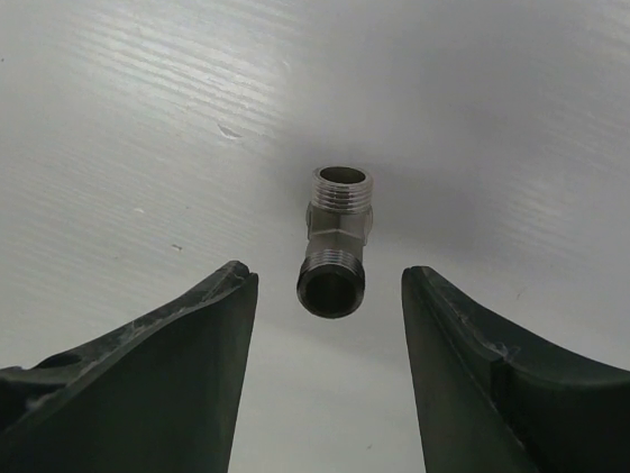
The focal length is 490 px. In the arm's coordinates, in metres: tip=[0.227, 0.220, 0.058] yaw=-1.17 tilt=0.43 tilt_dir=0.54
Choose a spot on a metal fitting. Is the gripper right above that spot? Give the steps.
Metal fitting: at (330, 285)
Spot straight below the gripper: (327, 267)
Offset right in the image ≈ 0.001 m
Offset up in the image ≈ -0.002 m
Image right, in the arm's axes = (cos(yaw), sin(yaw)) = (cos(-1.17), sin(-1.17)) = (0.390, -0.921)
Image up, in the arm's axes = (-sin(yaw), cos(yaw)) = (0.921, 0.390)
Move = offset right × image right + offset up × image up = 0.001 × (0.390, -0.921) + (-0.002) × (0.921, 0.390) = (-0.001, -0.002) m
Target = tip + move = (0.227, 0.220) + (-0.001, -0.002) = (0.226, 0.218) m
Length of the move = √((-0.001)² + (-0.002)²) = 0.002 m
Lined up (within 0.02 m)? 0.002 < 0.02, so yes
